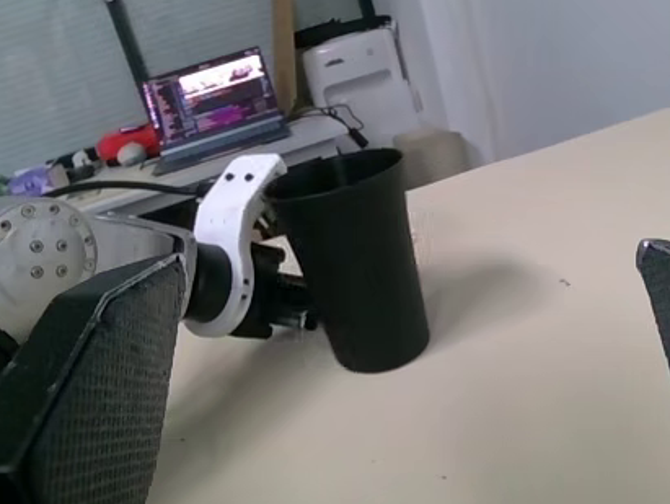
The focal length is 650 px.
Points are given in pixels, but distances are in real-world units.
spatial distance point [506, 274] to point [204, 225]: 21 centimetres
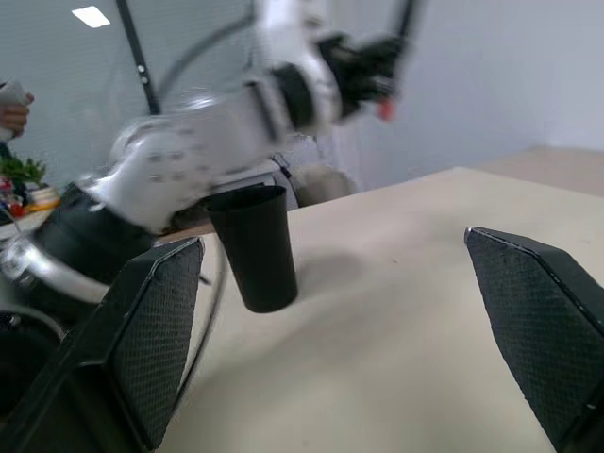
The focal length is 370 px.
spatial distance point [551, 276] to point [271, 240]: 29 centimetres
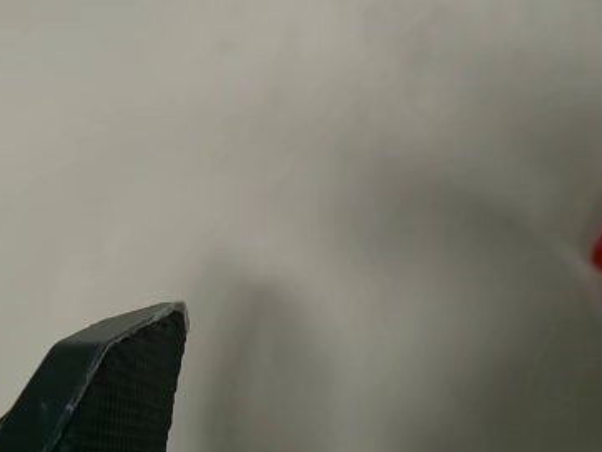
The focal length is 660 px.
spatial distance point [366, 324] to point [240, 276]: 3 centimetres
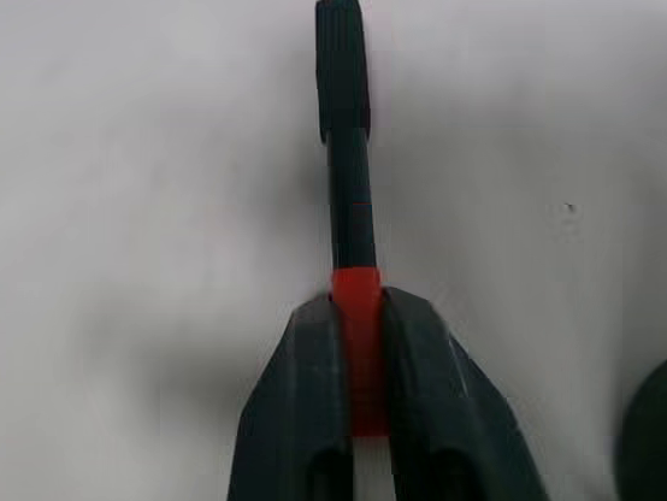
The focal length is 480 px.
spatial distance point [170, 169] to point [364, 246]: 5 centimetres
